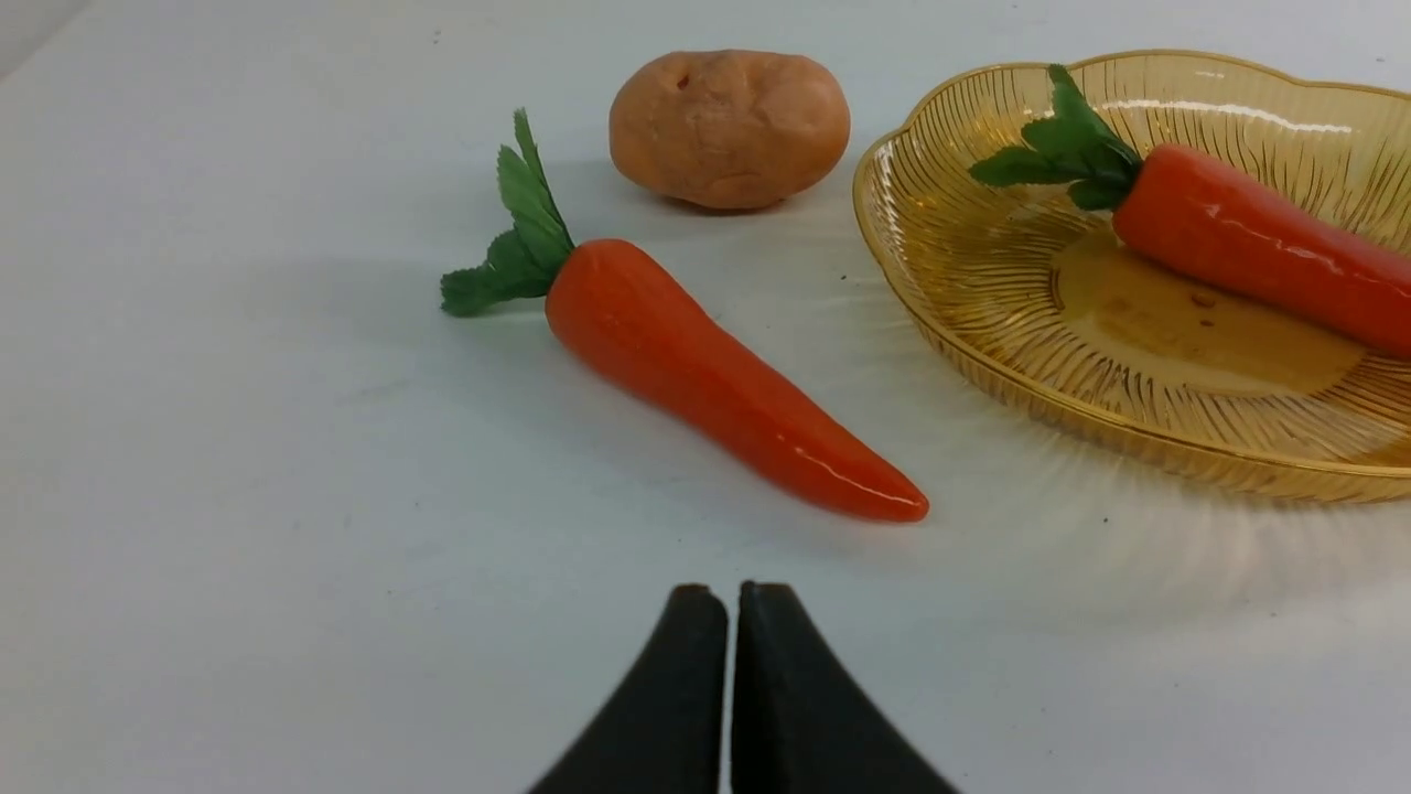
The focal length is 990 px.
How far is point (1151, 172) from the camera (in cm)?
35.2
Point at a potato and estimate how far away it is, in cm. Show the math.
Pixel: (728, 117)
Endpoints: (609, 129), (849, 129)
Size in pixels = 849 - 609 = 240 px
Physical size ≈ 9.2 cm
Distance from the camera = focal length * physical size / size in pixels = 990 * 9.2 / 240 = 38.0 cm
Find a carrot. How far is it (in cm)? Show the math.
Pixel: (1203, 218)
Endpoints: (1184, 275), (1234, 167)
Size in pixels = sqrt((1234 - 1184)^2 + (275 - 167)^2) = 119 px
Physical size ≈ 4.0 cm
Distance from the camera = focal length * physical size / size in pixels = 990 * 4.0 / 119 = 33.3 cm
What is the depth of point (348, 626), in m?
0.257
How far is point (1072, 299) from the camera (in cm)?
35.7
